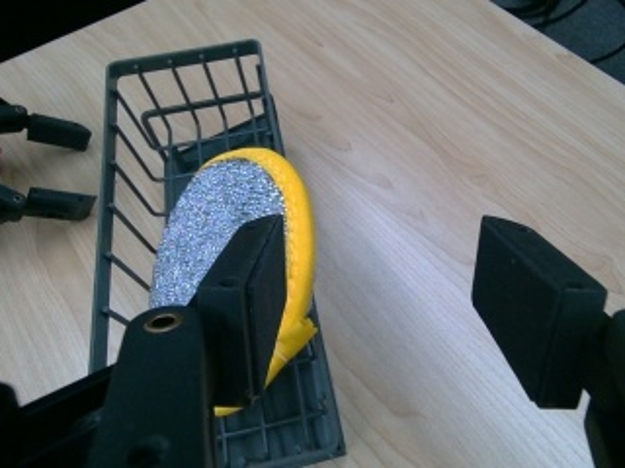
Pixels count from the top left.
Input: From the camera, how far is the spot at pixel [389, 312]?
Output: 27.7 centimeters.
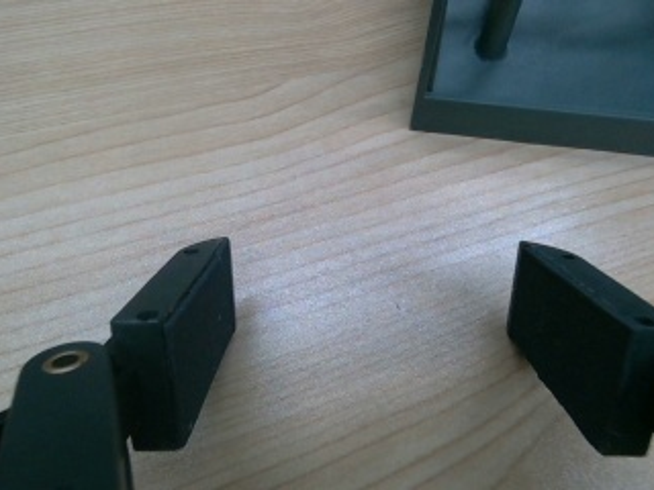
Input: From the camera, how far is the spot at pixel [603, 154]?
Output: 13.4 centimeters.
